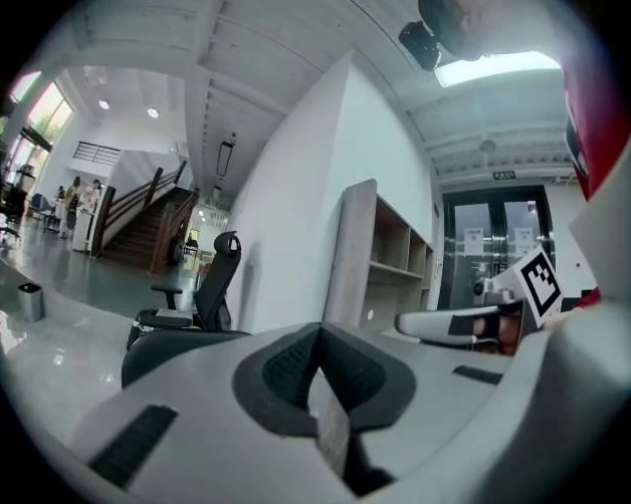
- Give the 3D distance separating the spot at pixel (235, 141) and the spot at pixel (284, 342). Answer in a sentence.
- Taking depth into account, the spot at pixel (235, 141) and the spot at pixel (284, 342) are 308.0 cm apart.
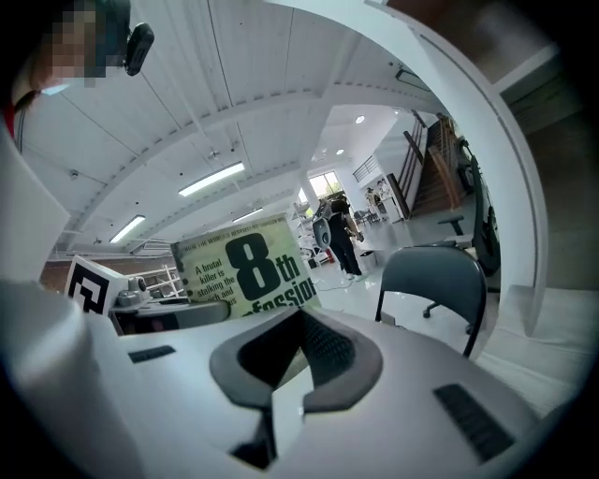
- Give the 3D distance separating the spot at pixel (413, 123) and the spot at pixel (345, 165). Answer in a sentence.
- Taking depth into account, the spot at pixel (413, 123) and the spot at pixel (345, 165) are 295.7 cm apart.
